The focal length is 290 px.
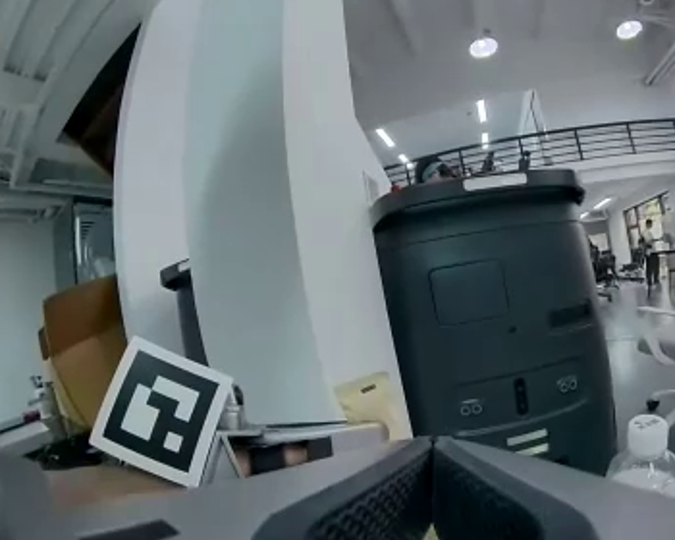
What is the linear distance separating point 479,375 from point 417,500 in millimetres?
523

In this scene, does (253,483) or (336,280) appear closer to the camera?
(253,483)

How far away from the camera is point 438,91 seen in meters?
4.950

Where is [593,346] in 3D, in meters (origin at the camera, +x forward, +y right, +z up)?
(0.462, 0.552, -0.164)

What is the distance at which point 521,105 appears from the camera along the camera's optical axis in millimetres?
4671

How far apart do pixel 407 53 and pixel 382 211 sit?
17.549ft

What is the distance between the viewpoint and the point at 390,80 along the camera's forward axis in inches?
193.67

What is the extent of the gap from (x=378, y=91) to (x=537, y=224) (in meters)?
5.680

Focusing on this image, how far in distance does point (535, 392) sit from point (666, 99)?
6.947 metres

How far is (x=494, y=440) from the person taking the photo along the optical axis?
1.622 ft

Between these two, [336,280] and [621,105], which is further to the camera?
[621,105]

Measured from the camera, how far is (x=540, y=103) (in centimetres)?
435.2

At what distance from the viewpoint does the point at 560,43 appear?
3471mm

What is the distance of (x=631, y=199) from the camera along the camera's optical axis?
3.861m

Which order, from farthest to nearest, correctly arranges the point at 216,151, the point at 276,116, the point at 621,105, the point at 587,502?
the point at 621,105
the point at 216,151
the point at 276,116
the point at 587,502

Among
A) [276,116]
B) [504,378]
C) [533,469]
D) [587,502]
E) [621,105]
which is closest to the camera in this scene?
[587,502]

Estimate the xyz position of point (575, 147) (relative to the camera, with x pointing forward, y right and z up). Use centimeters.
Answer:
(403.7, 417.9, 247.1)

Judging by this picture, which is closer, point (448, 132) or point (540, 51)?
point (540, 51)

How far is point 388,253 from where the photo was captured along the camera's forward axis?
59.6 cm

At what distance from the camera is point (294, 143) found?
37.5 cm

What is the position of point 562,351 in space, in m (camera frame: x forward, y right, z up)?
(0.474, 0.464, -0.171)

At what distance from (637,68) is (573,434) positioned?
685.6 cm

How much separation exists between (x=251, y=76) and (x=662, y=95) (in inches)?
280.07
